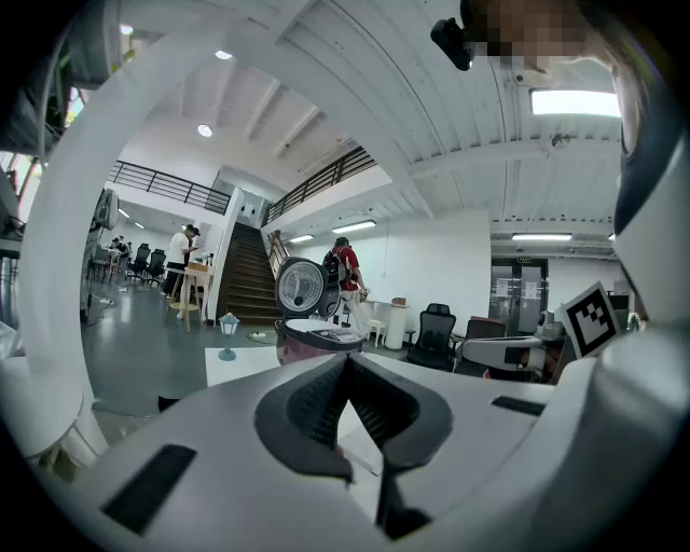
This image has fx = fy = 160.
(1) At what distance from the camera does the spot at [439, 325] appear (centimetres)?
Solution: 207.6cm
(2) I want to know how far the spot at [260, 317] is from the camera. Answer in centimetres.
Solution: 267.8cm
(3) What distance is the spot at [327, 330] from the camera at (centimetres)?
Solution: 48.8cm
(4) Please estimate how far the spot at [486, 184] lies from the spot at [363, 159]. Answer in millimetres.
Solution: 2077mm
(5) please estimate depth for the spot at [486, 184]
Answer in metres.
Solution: 1.784m
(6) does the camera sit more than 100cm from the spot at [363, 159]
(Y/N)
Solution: Y
